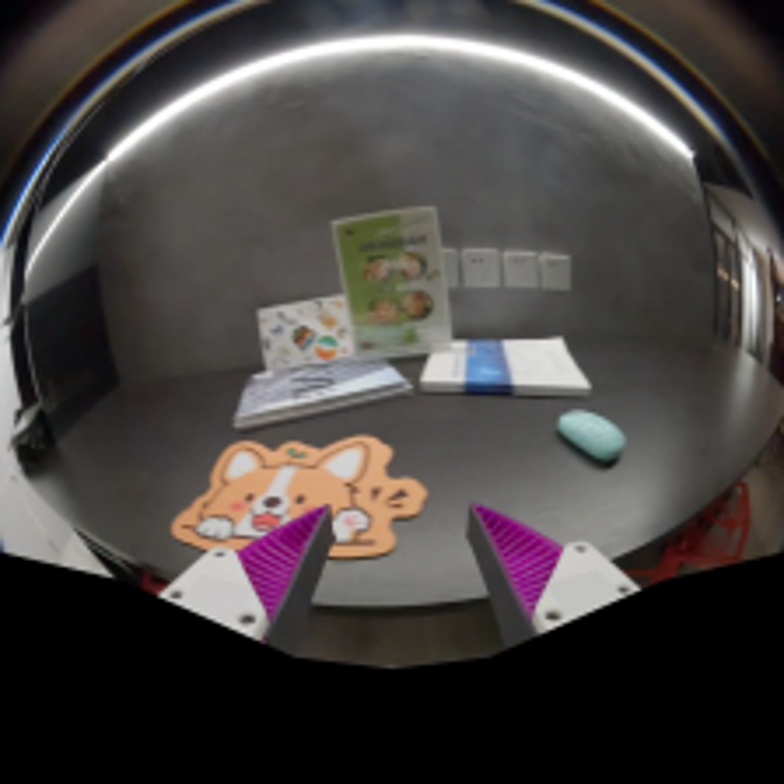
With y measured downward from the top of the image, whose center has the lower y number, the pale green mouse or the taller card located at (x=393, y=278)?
the taller card
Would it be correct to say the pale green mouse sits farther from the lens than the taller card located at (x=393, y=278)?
no
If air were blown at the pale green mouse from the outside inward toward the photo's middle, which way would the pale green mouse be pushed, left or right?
left
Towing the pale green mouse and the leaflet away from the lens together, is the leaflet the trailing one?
no
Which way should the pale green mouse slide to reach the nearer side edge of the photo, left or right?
right
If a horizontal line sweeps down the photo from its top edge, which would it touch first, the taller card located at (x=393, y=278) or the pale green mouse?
the taller card
